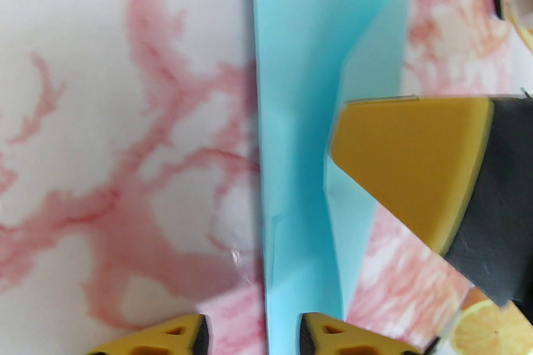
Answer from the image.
The distance between the lens and the partly light-blue paper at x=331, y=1 is 4 inches.
The up/down offset of the partly light-blue paper from the tool axis, in the gripper's frame, is 4 inches up.
